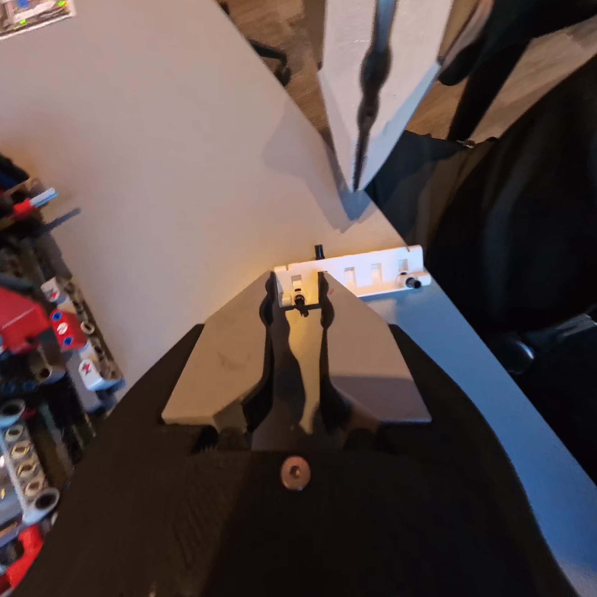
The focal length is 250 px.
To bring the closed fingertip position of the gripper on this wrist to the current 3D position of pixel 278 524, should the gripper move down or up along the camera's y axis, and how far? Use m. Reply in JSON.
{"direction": "down", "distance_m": 0.054}

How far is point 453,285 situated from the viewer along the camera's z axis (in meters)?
0.215

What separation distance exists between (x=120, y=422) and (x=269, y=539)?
0.150 ft

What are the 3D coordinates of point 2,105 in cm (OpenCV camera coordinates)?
(-23.5, -15.3, 19.9)

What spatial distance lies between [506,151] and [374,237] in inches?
5.45

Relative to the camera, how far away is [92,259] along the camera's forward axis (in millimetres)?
164

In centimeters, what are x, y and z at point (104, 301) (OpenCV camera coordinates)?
(-12.2, 0.2, 15.7)

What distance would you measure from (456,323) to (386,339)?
0.086 metres

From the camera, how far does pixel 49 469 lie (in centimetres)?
11.3

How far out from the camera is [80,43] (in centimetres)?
21.3

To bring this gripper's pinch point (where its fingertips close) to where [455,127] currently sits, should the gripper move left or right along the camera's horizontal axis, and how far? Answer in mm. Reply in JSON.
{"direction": "right", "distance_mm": 231}

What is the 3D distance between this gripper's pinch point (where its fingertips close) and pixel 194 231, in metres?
0.077

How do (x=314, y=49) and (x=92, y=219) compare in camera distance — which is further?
(x=92, y=219)

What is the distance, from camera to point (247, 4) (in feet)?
3.988

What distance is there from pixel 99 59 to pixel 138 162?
114 mm

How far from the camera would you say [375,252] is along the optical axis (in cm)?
14.9

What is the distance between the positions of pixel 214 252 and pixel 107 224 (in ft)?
0.255

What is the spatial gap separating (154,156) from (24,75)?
14.6 centimetres

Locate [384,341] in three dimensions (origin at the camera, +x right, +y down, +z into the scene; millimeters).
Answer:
(29, 15, 86)

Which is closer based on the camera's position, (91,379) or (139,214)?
(91,379)

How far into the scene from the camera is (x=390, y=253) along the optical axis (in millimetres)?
149

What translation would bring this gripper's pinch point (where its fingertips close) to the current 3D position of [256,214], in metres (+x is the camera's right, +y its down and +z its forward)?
(-0.028, -0.042, 0.017)

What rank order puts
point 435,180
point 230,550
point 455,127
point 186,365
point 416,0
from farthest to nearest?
point 455,127
point 435,180
point 416,0
point 186,365
point 230,550

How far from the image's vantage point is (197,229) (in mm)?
168

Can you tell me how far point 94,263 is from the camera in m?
0.163

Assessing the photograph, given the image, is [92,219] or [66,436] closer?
[66,436]

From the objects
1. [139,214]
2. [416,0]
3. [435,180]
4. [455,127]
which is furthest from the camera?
[455,127]
